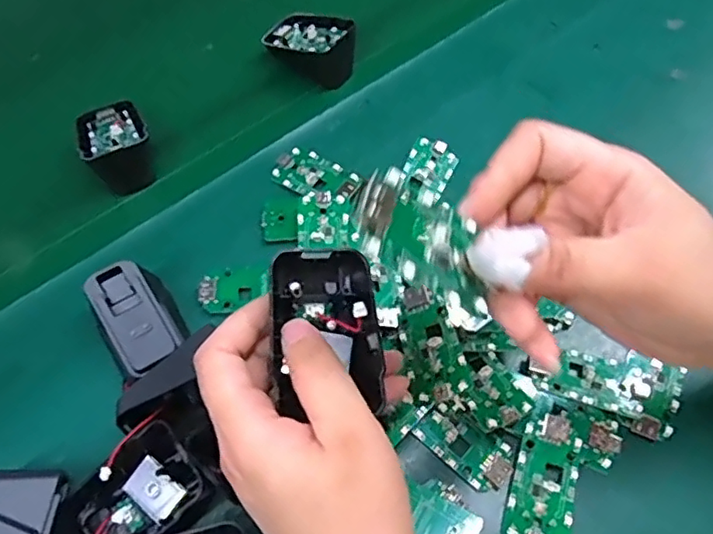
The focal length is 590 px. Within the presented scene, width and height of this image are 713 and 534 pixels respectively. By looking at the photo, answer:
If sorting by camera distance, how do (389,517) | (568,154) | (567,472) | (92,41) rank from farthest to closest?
(92,41)
(567,472)
(568,154)
(389,517)

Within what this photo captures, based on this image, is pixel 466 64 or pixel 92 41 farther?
pixel 92 41

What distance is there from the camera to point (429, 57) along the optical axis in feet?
1.480

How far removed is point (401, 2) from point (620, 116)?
55.67 inches

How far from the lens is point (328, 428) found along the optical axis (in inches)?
7.88

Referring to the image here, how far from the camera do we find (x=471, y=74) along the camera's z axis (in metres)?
0.450

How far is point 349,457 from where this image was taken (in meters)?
0.193

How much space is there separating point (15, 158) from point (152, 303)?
43.1 cm

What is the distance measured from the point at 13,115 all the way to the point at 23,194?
86 millimetres

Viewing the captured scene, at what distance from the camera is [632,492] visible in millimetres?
300

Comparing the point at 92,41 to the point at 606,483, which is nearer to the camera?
the point at 606,483

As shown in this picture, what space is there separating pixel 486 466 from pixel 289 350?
5.53 inches

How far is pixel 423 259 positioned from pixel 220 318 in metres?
0.189

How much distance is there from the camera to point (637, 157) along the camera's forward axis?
21.1 cm

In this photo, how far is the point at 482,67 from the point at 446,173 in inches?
4.33

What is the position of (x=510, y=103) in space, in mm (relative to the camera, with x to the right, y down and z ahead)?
(117, -124, 444)

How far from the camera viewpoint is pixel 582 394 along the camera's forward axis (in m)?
0.318

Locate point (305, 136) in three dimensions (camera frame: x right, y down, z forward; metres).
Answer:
(-0.036, -0.092, 0.411)

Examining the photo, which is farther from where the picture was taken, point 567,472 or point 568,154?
point 567,472

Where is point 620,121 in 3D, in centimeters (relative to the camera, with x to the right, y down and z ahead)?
(19.8, -10.9, 43.9)

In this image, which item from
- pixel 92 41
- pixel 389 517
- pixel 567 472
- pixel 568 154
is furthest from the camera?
pixel 92 41

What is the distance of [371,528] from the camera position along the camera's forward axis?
0.187m

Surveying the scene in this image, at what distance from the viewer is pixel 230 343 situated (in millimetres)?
227
